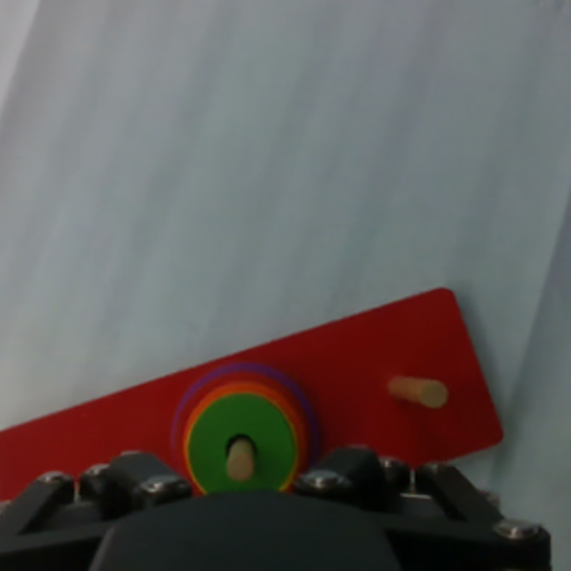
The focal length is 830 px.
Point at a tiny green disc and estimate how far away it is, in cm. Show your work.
Pixel: (241, 414)
Opposite edges: (187, 444), (295, 440)
Size in the image = √((295 - 187)² + (444 - 440)²) = 108 px
Real size ≈ 3.5 cm
Depth = focal length · real size / size in the image = 830 · 3.5 / 108 = 26.9 cm
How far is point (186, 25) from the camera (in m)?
0.329
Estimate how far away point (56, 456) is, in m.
0.299
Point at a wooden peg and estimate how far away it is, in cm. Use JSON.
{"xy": [423, 392], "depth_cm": 24.6}
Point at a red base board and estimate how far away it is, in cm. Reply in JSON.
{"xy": [403, 340], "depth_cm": 30.5}
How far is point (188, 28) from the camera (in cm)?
32.9
